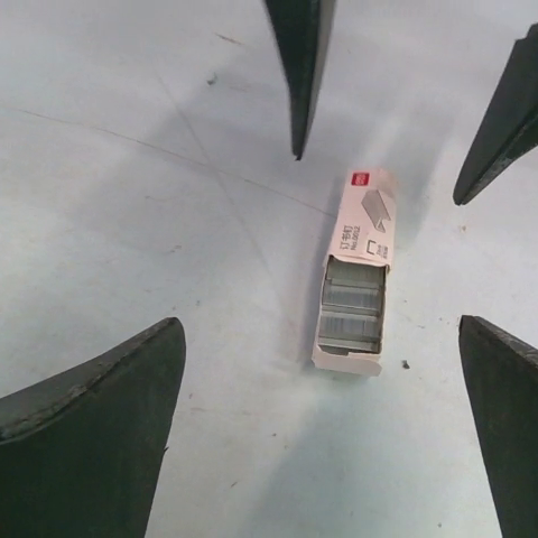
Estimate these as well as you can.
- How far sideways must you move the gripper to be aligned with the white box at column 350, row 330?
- right 0.011m
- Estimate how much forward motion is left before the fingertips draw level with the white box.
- about 0.032m
